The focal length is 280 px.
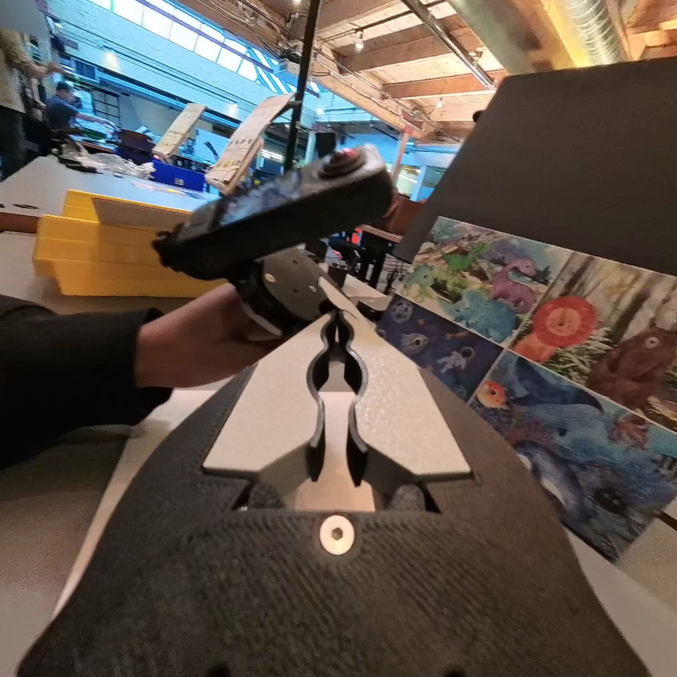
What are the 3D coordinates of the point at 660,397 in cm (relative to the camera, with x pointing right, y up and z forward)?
(25.2, -4.6, 22.2)

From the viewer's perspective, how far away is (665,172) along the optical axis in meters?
0.267

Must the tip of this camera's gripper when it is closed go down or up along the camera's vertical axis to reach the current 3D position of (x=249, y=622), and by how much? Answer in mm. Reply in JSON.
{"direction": "down", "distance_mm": 55}

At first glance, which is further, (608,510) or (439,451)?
(608,510)

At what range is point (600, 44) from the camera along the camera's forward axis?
2558 mm

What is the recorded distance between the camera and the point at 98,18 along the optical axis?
167.04 inches

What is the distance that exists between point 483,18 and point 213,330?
3957 millimetres

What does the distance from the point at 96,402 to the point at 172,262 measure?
103 millimetres

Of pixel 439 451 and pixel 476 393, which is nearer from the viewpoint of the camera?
pixel 439 451

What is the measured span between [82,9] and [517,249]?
23.791 feet

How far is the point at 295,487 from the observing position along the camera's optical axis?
0.075 metres

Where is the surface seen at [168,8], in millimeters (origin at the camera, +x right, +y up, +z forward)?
(-2647, 5133, 4419)

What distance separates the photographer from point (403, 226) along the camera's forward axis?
2314 mm

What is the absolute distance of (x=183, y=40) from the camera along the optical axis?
4657mm

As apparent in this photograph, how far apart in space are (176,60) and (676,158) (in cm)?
701.4

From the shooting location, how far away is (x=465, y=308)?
0.324m

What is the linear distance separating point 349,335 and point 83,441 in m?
0.222

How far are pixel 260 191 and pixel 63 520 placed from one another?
0.215 m

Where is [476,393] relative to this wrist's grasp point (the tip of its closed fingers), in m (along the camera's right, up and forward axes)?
(0.148, -0.073, 0.151)

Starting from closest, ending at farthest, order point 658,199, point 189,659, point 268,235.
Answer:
point 189,659 → point 268,235 → point 658,199

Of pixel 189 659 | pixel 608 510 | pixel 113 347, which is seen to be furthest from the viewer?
pixel 608 510

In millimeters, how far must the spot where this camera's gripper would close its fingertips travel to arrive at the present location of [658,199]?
340

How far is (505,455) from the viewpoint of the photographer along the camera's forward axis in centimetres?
6.8

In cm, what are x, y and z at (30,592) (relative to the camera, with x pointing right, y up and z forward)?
(-14.6, -12.1, 13.5)

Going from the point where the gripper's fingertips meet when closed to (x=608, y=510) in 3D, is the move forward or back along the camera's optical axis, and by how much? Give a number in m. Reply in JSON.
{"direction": "forward", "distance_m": 0.078}

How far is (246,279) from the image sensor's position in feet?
0.521

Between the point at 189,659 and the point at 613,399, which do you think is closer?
the point at 189,659
